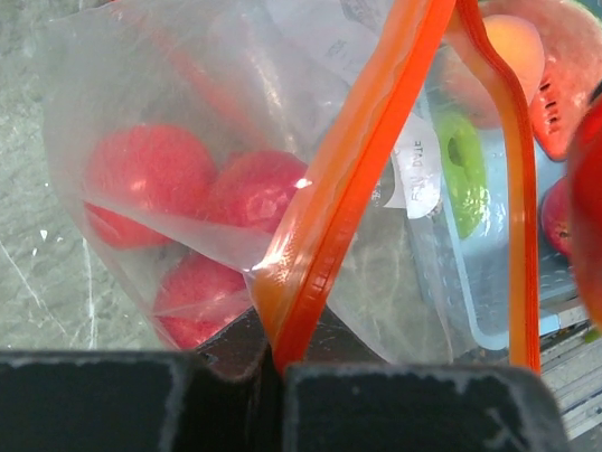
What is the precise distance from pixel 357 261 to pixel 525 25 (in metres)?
0.204

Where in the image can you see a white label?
[415, 170]

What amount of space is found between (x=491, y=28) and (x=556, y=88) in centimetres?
9.2

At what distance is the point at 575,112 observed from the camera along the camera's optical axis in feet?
1.139

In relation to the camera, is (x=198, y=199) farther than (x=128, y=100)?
No

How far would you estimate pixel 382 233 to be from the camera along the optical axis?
346 mm

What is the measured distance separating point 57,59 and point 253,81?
5.14 inches

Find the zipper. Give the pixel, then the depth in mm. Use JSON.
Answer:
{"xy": [350, 168], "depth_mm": 86}

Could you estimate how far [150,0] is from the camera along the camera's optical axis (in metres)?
0.306

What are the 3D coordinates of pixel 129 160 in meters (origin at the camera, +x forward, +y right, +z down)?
(0.247, -0.096, -0.037)

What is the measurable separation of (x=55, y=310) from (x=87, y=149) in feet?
0.363

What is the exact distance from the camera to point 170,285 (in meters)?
0.262

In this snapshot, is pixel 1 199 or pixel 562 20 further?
pixel 562 20

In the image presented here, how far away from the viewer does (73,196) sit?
0.297m

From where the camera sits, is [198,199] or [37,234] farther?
[37,234]

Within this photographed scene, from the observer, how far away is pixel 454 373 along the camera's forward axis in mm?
35

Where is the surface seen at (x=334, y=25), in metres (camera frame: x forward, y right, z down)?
(0.316, 0.024, -0.146)

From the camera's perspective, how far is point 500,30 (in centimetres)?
29.1

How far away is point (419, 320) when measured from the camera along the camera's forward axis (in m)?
0.354

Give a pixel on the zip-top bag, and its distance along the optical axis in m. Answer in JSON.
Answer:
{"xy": [160, 56], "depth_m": 0.306}
